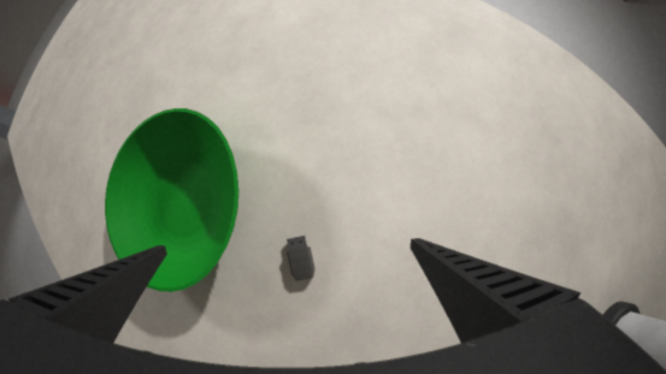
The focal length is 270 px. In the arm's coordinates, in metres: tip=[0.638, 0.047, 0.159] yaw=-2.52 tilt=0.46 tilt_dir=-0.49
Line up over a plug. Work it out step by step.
Plug: pixel (300, 259)
Where the gripper would land: (320, 241)
Gap right in the picture ≈ -0.014 m
Gap up in the picture ≈ -0.013 m
Picture right, in the arm's axes = (cos(yaw), sin(yaw)) = (cos(-2.52), sin(-2.52)) = (-0.813, -0.582)
Picture up, in the arm's axes = (-sin(yaw), cos(yaw)) = (0.582, -0.813)
Move = gap right × picture right + gap up × picture up = -0.014 × (-0.813, -0.582) + (-0.013) × (0.582, -0.813) = (0.004, 0.019) m
New position = tip + move = (0.638, 0.047) + (0.004, 0.019) = (0.642, 0.066) m
Distance to move = √(0.004² + 0.019²) = 0.019 m
Already lined up (within 0.02 m)? 0.019 < 0.02, so yes
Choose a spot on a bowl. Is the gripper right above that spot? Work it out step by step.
Bowl: pixel (174, 196)
Where the gripper would land: (320, 241)
Gap right in the picture ≈ -0.135 m
Gap up in the picture ≈ 0.041 m
Picture right, in the arm's axes = (cos(yaw), sin(yaw)) = (cos(-2.52), sin(-2.52)) = (-0.813, -0.582)
Picture up, in the arm's axes = (-sin(yaw), cos(yaw)) = (0.582, -0.813)
Move = gap right × picture right + gap up × picture up = -0.135 × (-0.813, -0.582) + 0.041 × (0.582, -0.813) = (0.134, 0.045) m
New position = tip + move = (0.638, 0.047) + (0.134, 0.045) = (0.772, 0.092) m
Distance to move = √(0.134² + 0.045²) = 0.141 m
Lined up (within 0.02 m)? 0.141 ≥ 0.02, so no
